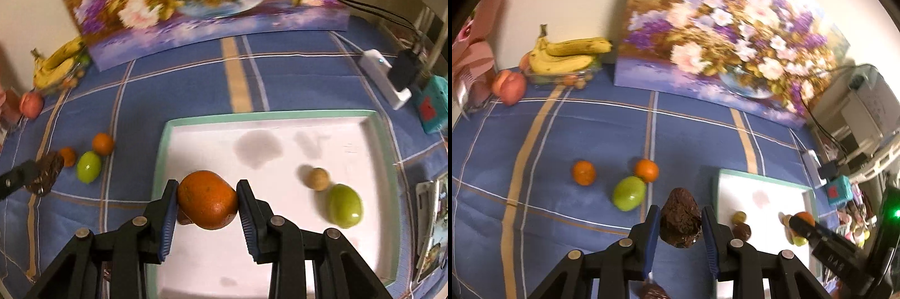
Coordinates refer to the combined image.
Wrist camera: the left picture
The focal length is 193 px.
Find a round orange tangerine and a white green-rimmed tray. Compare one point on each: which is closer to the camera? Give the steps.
Round orange tangerine: pixel (206, 199), depth ≈ 9.8 cm
White green-rimmed tray: pixel (269, 114), depth ≈ 21.8 cm
Comparison: 9.8 < 21.8
Closer: round orange tangerine
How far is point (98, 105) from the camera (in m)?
0.33
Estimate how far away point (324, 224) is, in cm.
16.9
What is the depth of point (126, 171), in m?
0.26
